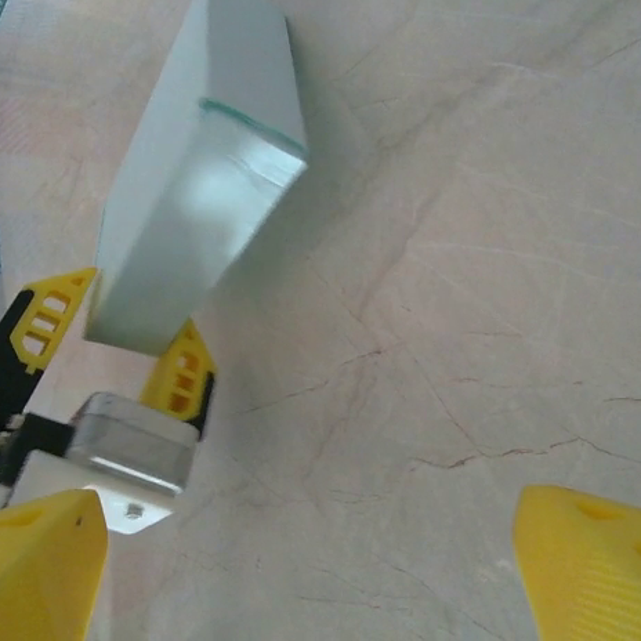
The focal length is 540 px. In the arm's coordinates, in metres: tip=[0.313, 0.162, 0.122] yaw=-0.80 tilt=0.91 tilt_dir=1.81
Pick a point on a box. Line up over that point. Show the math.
Box: at (202, 201)
Spot straight below the gripper: (576, 410)
Offset right in the picture ≈ -0.110 m
Offset up in the picture ≈ 0.072 m
Picture right, in the arm's axes = (cos(yaw), sin(yaw)) = (cos(-0.80), sin(-0.80)) = (0.697, -0.717)
Picture up, in the arm's axes = (-sin(yaw), cos(yaw)) = (0.717, 0.697)
Move = offset right · picture right + offset up · picture up = -0.110 · (0.697, -0.717) + 0.072 · (0.717, 0.697) = (-0.025, 0.129) m
Target = tip + move = (0.313, 0.162) + (-0.025, 0.129) = (0.288, 0.291) m
Length of the move = √((-0.025)² + 0.129²) = 0.131 m
Lined up to begin with (within 0.02 m)? 0.131 ≥ 0.02, so no
